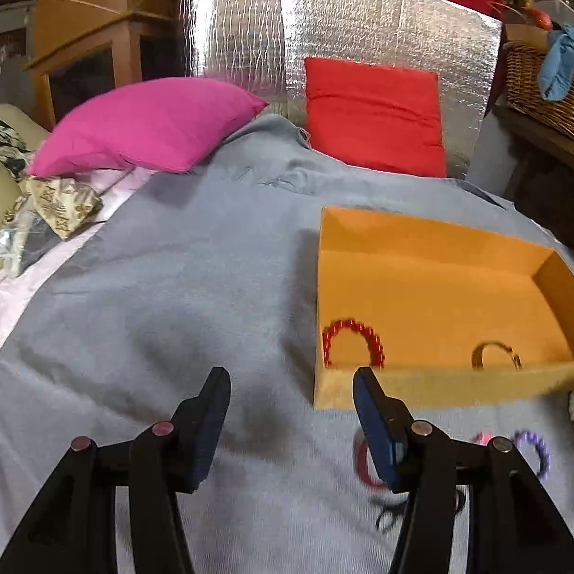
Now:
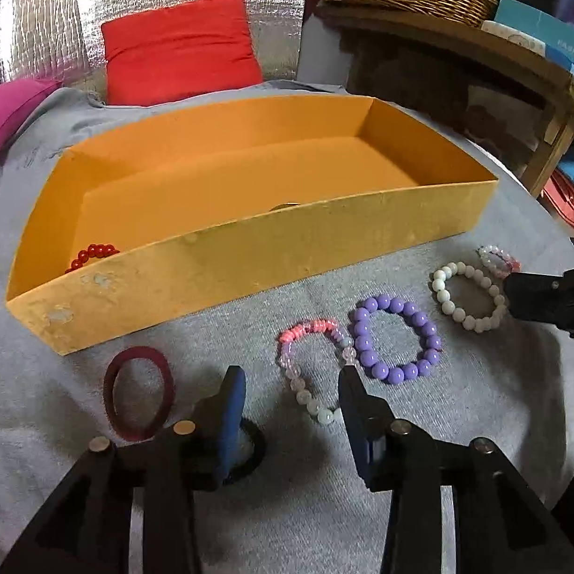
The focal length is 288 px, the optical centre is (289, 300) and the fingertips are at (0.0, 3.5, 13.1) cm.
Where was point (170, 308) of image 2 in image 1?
[422, 403]
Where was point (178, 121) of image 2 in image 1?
[411, 226]
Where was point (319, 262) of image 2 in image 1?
[510, 396]
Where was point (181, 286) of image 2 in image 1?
[443, 394]
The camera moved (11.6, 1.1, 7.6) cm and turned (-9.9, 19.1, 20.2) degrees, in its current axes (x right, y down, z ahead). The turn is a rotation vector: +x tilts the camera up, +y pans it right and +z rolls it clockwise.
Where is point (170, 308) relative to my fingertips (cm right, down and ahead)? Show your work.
In image 1: (422, 403)
Lens distortion: too large to triangulate
Estimated depth ~ 15.5 cm
Right of the camera ~ -6.8 cm
Down from the camera ~ 0.5 cm
Offset = (right, down, depth) - fingertips = (-6.8, 0.5, 15.5) - (0.0, 3.5, 13.1) = (-6.8, -3.0, 2.4) cm
Would the fingertips close on that exact spot? no
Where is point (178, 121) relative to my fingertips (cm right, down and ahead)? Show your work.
In image 1: (411, 226)
Lens distortion: too large to triangulate
Estimated depth ~ 23.0 cm
Right of the camera ~ -11.1 cm
Down from the camera ~ -17.7 cm
Offset = (right, down, depth) - fingertips = (-11.1, -17.7, 23.0) - (0.0, 3.5, 13.1) = (-11.1, -21.2, 9.9) cm
Would the fingertips close on that exact spot? no
